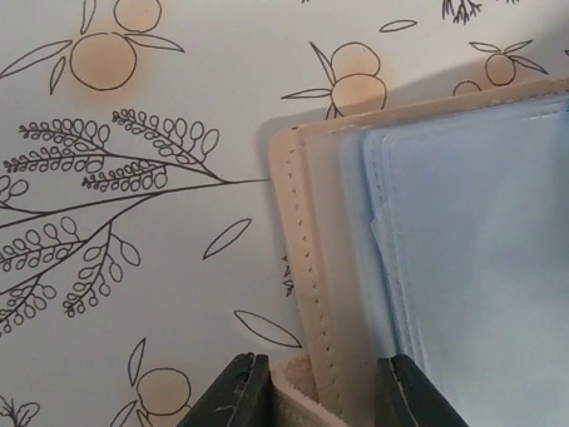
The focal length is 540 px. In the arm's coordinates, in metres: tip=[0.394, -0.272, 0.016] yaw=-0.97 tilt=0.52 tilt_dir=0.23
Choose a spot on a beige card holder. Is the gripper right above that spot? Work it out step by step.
Beige card holder: at (306, 418)
Where the gripper would land: (324, 384)
Error right in the image: about -0.005 m
Error up in the image: about -0.002 m
Image right, in the arm's axes = (cos(yaw), sin(yaw)) = (cos(-0.97), sin(-0.97)) = (0.565, -0.825)
Image up, in the arm's axes = (-sin(yaw), cos(yaw)) = (0.825, 0.565)
Move = error right * image right + error up * image up = -0.005 * (0.565, -0.825) + (-0.002) * (0.825, 0.565) = (-0.004, 0.003) m
Target = tip + move = (0.394, -0.272) + (-0.004, 0.003) = (0.390, -0.269) m
Distance to move = sqrt((-0.004)^2 + 0.003^2) = 0.005 m
Lined up (within 0.02 m)? 0.005 < 0.02, so yes
